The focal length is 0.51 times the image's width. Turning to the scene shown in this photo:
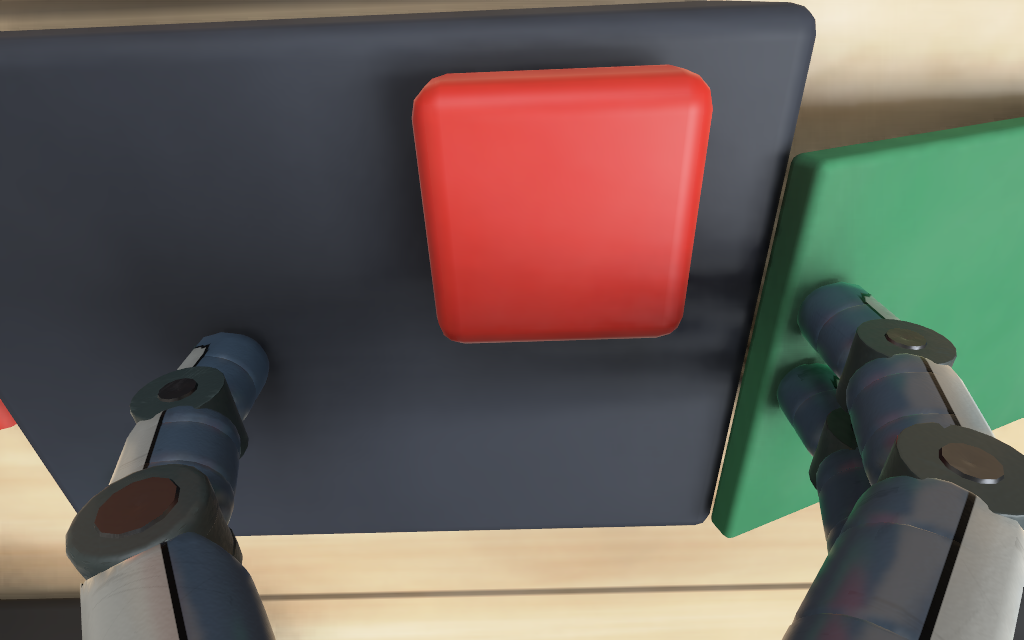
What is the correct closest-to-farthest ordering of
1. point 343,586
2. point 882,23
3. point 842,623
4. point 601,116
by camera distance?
point 842,623 → point 601,116 → point 882,23 → point 343,586

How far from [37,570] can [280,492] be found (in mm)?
192

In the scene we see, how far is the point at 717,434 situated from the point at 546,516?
5.1cm

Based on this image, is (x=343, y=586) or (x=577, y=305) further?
(x=343, y=586)

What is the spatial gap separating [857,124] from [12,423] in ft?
0.907

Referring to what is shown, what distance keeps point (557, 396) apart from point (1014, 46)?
14.3cm

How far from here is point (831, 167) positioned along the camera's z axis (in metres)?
0.093

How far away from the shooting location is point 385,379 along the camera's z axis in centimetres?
12.6

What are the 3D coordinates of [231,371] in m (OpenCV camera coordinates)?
(-0.055, 0.010, 0.106)

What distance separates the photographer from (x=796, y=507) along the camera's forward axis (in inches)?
5.83

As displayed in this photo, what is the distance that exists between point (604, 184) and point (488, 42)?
3.2 centimetres

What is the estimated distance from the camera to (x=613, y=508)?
0.487 ft

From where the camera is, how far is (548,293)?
0.092m

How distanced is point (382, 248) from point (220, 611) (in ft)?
0.221

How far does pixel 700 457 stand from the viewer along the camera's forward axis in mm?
139

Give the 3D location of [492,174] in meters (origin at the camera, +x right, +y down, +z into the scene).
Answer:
(-0.003, -0.022, 0.081)

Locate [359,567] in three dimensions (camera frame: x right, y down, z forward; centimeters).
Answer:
(-6.8, 11.1, 24.2)

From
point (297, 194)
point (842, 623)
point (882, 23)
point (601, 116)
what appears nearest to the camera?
point (842, 623)

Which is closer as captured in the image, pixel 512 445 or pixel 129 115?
pixel 129 115

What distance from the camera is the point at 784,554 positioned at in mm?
237

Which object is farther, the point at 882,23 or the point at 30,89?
the point at 882,23

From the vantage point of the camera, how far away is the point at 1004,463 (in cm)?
6.3

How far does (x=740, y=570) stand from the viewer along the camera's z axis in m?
0.243
